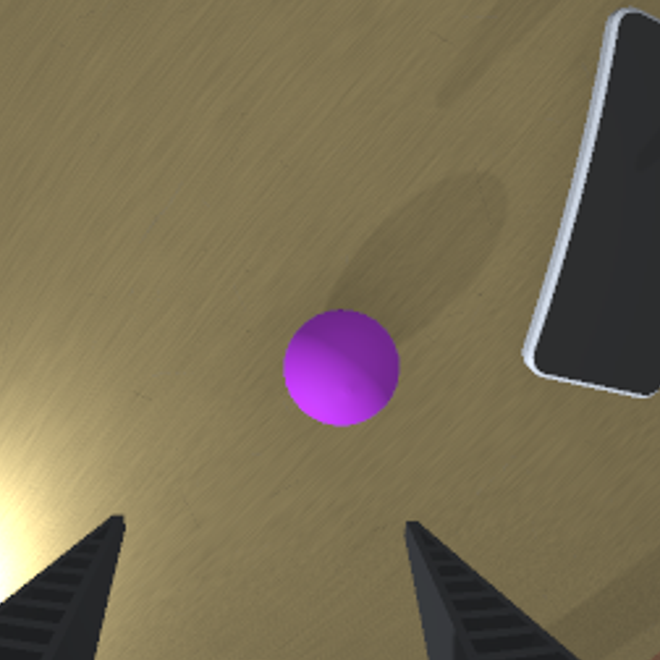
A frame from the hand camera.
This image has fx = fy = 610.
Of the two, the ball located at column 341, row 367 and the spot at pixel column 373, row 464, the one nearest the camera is the ball located at column 341, row 367.
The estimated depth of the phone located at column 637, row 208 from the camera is 21 cm.
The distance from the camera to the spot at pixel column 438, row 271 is 22 cm.
